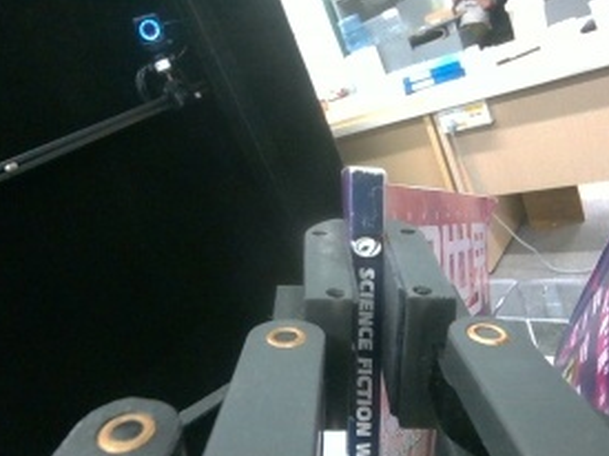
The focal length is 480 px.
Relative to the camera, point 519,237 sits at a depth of 6 feet.
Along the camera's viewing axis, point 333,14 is 16 feet out.
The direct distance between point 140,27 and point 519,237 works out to 5 feet.
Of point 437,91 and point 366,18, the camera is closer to point 437,91.
